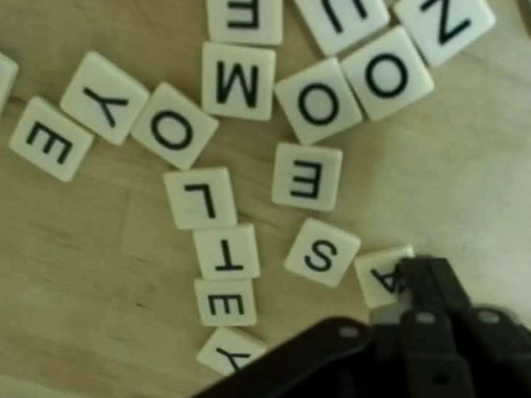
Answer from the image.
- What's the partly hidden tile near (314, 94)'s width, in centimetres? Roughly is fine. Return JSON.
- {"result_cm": 2}
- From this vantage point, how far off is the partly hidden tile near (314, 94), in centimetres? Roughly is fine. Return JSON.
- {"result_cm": 15}
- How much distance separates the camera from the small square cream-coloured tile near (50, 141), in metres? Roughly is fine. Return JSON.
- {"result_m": 0.15}
